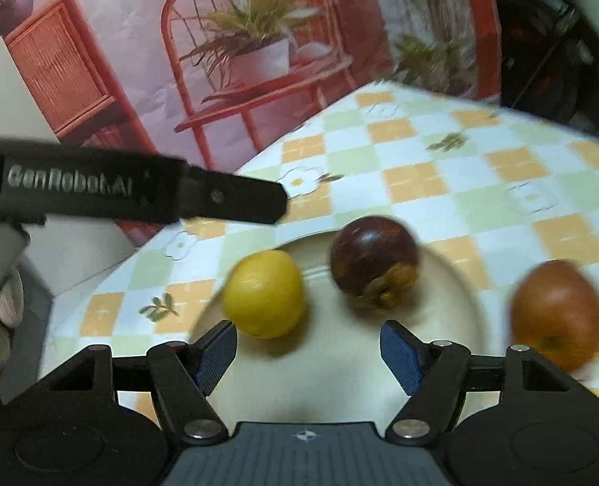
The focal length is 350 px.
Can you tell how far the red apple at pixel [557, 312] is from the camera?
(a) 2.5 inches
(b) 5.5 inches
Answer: b
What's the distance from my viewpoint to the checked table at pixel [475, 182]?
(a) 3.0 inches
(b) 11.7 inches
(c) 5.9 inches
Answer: b
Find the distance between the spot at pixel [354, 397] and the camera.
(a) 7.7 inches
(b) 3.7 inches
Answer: a
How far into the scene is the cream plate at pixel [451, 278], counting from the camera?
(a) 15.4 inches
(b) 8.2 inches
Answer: b
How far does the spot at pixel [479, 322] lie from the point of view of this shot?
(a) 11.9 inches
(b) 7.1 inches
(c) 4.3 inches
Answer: b
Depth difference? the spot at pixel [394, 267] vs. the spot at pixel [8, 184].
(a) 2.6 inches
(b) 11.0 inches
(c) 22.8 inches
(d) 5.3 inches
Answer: d
